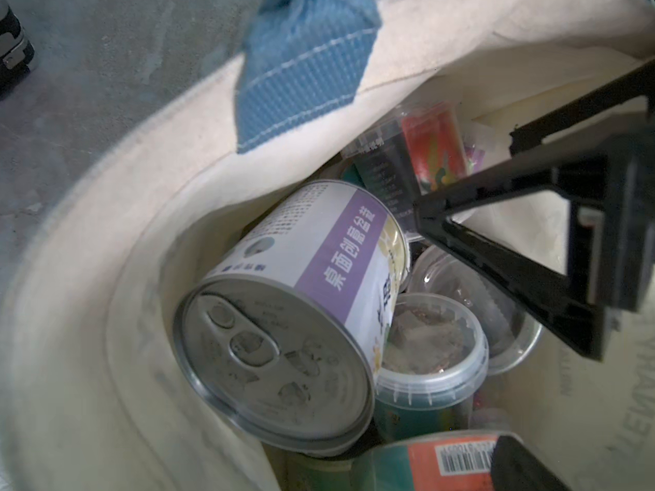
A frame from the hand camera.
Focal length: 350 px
<question>Pixel (350, 191) or pixel (315, 319), which one's closer?
(A) pixel (315, 319)
(B) pixel (350, 191)</question>
<answer>A</answer>
<question>How far does the camera sit from pixel (286, 33)?
(A) 0.116 metres
(B) 0.076 metres</question>
<answer>B</answer>
<question>Where along the depth axis is pixel (626, 25), counting from the camera?
(A) 0.043 metres
(B) 0.121 metres
(C) 0.025 metres
(D) 0.072 metres</question>
<answer>B</answer>
<question>How far off is pixel (243, 266) from whoever took this picture?
(A) 0.075 metres
(B) 0.116 metres
(C) 0.179 metres</question>
<answer>B</answer>
